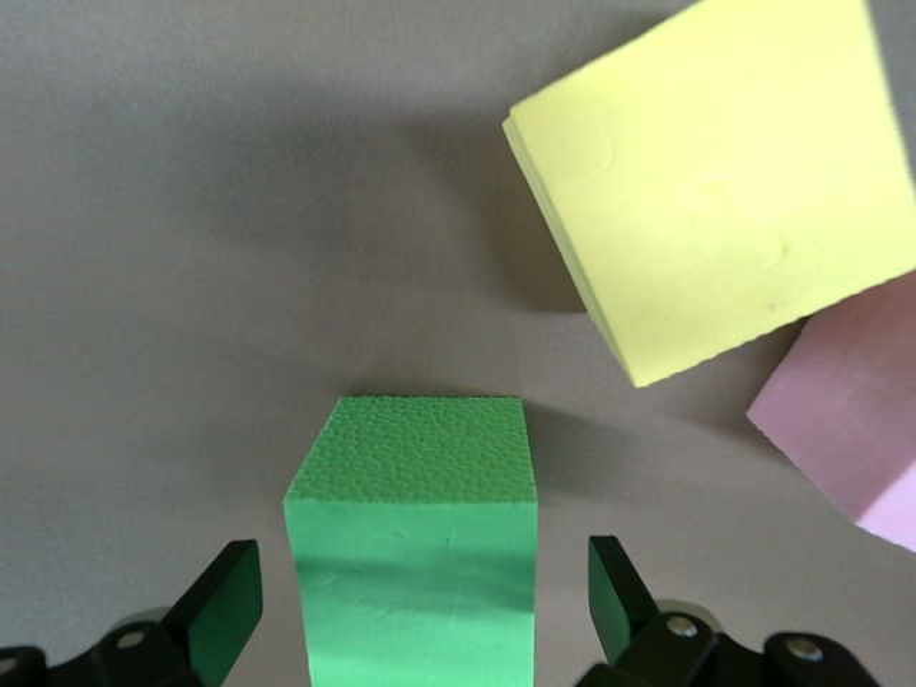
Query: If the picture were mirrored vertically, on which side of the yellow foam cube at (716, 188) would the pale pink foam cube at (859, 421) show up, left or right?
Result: Right
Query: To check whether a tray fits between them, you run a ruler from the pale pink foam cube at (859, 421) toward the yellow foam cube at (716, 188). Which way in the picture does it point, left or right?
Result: Left
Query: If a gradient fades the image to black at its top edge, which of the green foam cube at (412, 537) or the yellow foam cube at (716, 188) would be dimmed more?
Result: The yellow foam cube
